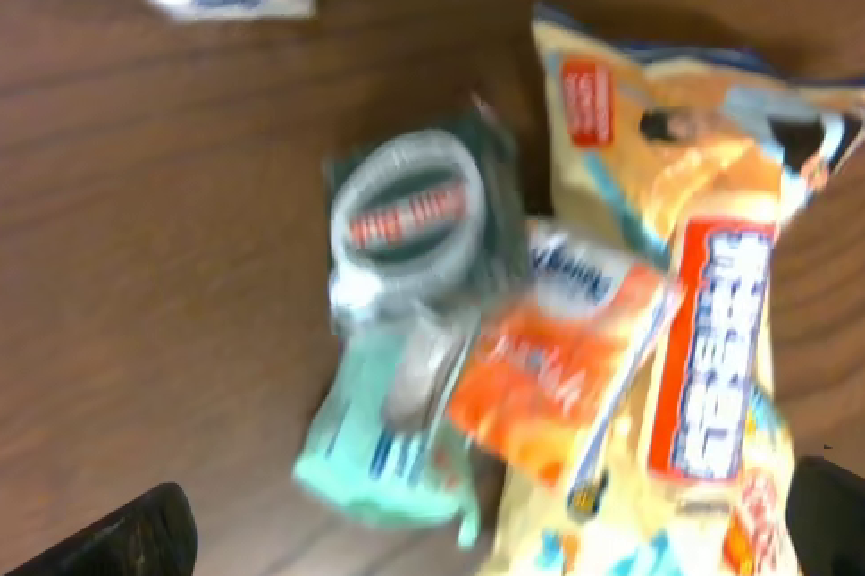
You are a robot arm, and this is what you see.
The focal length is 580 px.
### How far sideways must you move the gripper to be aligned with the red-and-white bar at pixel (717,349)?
Roughly 7.2 centimeters right for the red-and-white bar at pixel (717,349).

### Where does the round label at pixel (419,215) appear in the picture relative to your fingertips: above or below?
In the picture, the round label at pixel (419,215) is above the fingertips.

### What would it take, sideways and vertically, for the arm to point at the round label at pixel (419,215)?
1.9 centimeters left and 2.2 centimeters up to line up with the round label at pixel (419,215).

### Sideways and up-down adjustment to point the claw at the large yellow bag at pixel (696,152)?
Move the gripper 6.3 centimeters right and 4.3 centimeters up.

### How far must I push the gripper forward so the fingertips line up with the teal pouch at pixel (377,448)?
8.5 centimeters ahead.

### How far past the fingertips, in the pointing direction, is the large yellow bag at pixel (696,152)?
Approximately 10.1 centimeters.

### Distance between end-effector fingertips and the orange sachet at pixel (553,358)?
Approximately 8.3 centimeters.

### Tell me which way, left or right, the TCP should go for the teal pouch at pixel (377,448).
Left, no doubt.

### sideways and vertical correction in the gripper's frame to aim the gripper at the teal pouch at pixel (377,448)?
The sideways and vertical offset from the gripper's axis to the teal pouch at pixel (377,448) is 3.3 centimeters left and 5.1 centimeters down.

